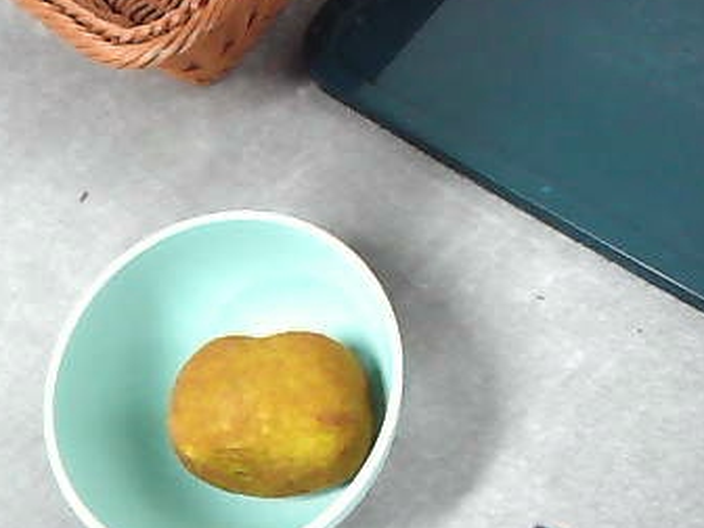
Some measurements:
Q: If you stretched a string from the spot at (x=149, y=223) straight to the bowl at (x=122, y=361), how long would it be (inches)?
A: Approx. 3.1 in
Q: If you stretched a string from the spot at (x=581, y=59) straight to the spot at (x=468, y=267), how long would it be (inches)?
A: Approx. 3.7 in
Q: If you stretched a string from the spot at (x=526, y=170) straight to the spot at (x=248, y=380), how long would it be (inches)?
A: Approx. 5.3 in
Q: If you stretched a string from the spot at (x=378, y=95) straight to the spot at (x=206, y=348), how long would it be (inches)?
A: Approx. 5.3 in
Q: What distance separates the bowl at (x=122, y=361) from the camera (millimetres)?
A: Approx. 335 mm
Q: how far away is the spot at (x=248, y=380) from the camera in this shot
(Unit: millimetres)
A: Approx. 298 mm
